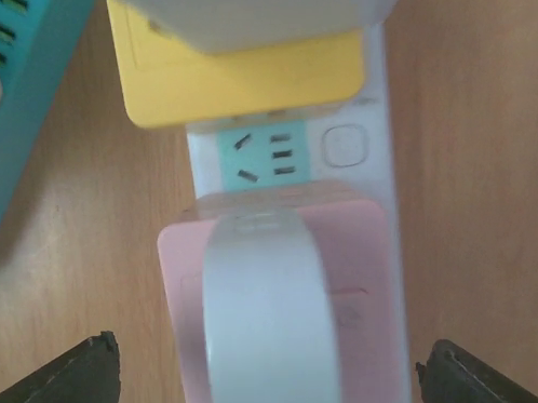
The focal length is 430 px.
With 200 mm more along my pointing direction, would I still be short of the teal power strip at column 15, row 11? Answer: No
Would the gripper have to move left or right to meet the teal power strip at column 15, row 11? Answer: Left
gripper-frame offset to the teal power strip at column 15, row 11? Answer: Left 94 mm, up 71 mm, forward 99 mm
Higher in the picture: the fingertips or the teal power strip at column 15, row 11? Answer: The teal power strip at column 15, row 11
